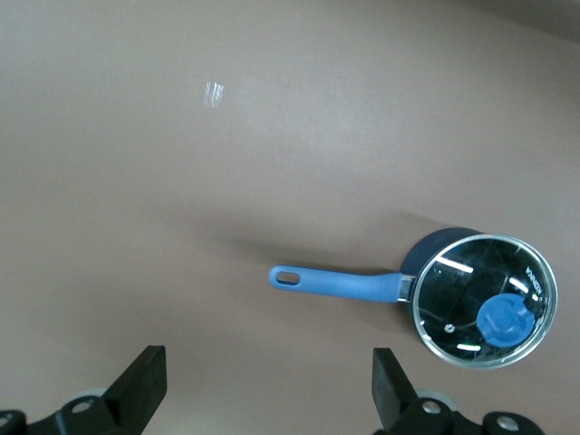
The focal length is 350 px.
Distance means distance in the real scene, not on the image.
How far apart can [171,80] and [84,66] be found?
12.2 cm

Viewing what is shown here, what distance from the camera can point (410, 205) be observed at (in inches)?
19.24

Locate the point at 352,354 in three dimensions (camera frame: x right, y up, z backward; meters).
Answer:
(0.090, -0.200, -0.525)

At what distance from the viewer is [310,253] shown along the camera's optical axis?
50.5cm

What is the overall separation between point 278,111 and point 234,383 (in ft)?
1.351

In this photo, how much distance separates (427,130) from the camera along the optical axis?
0.472 meters

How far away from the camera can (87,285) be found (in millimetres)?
524

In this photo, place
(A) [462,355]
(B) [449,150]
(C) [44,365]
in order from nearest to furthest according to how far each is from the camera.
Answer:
(A) [462,355] < (B) [449,150] < (C) [44,365]

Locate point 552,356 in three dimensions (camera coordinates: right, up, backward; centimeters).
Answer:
(38.4, -20.0, -51.5)

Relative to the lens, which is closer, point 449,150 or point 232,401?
point 449,150

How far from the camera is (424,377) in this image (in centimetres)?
52.7

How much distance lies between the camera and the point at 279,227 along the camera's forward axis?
1.642ft

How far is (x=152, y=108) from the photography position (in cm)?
48.1

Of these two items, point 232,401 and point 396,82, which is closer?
point 396,82

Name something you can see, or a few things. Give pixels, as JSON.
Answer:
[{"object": "pot", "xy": [484, 301]}]

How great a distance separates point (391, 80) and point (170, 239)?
378mm

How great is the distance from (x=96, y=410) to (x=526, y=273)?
1.540ft

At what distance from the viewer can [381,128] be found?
0.474 m
